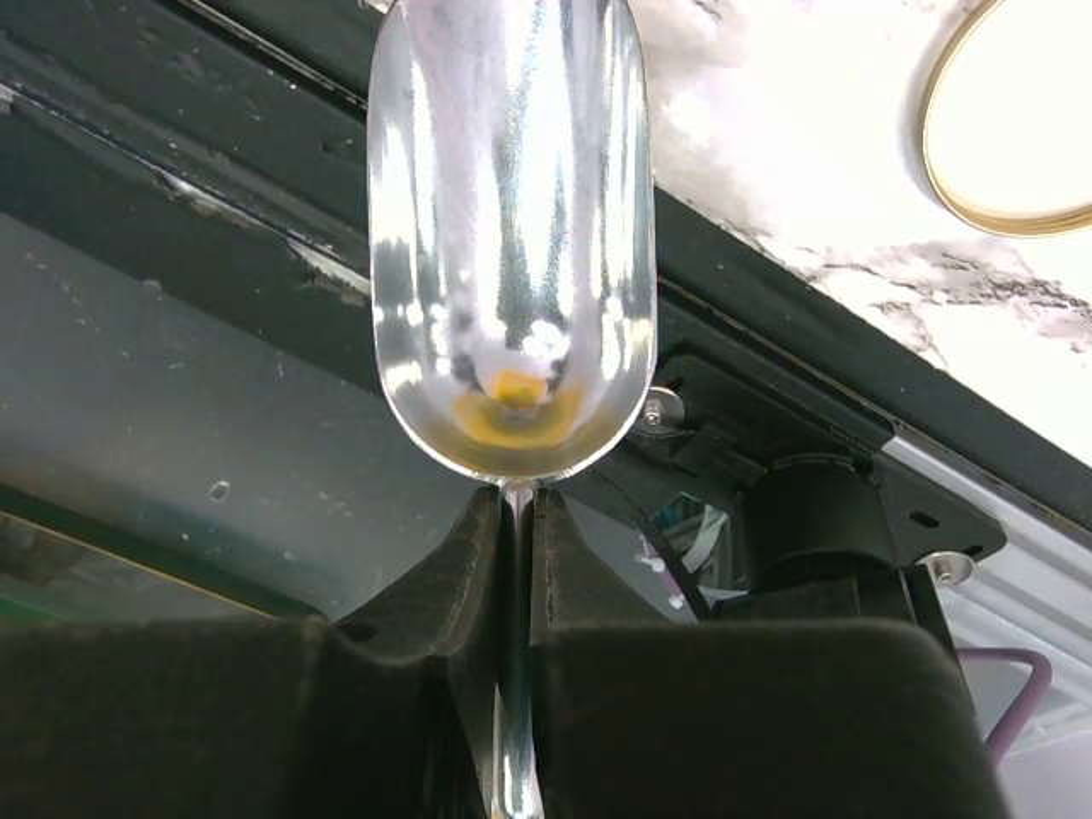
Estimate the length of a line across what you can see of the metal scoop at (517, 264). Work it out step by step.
Physical span ~ 5.7 cm
Opposite edges: (373, 268), (653, 261)
Span in the image = sqrt((653 - 373)**2 + (268 - 261)**2) = 280 px
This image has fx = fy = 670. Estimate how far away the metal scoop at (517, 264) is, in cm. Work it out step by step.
Depth = focal length * physical span / span in the image = 670 * 5.7 / 280 = 13.6 cm
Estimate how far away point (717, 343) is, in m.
0.286
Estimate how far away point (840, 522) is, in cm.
27.3
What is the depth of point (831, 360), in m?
0.289
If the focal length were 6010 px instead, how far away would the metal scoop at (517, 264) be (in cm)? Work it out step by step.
Depth = focal length * physical span / span in the image = 6010 * 5.7 / 280 = 122.3 cm
